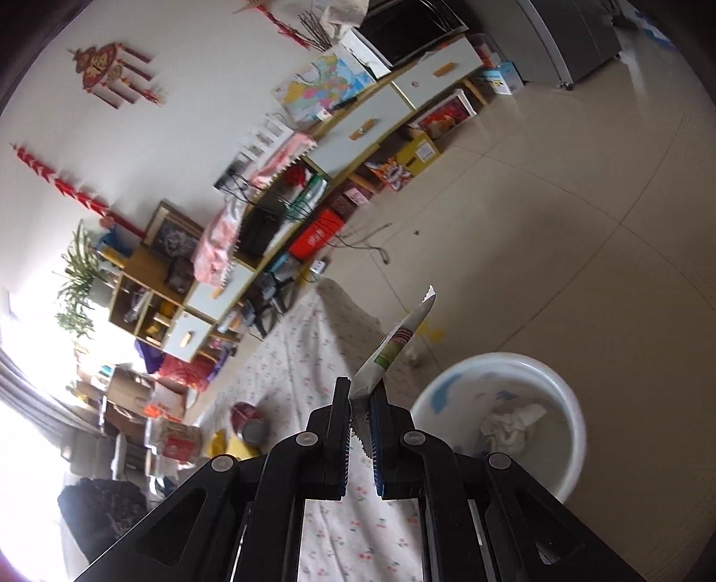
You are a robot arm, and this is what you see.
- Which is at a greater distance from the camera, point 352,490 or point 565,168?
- point 565,168
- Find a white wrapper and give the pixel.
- 396,345
